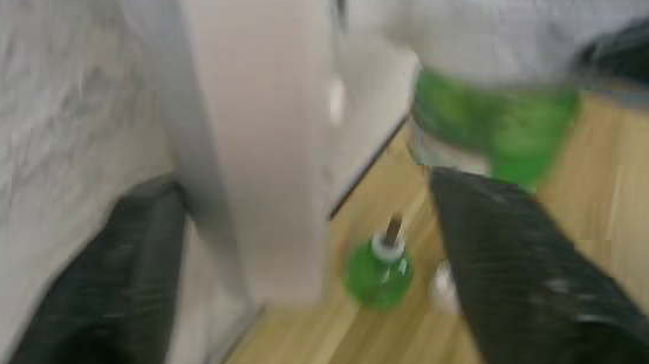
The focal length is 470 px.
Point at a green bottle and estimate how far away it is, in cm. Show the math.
Position in the image: (380, 268)
Endpoints: (351, 294), (406, 252)
Span in pixels = √((406 - 351)² + (294 - 252)²) = 69 px
Actual span ≈ 4.7 cm
Depth = focal length × actual span / span in pixels = 470 × 4.7 / 69 = 32.0 cm
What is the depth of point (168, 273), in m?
0.076
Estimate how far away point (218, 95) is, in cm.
7.7
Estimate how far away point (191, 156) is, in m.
0.086
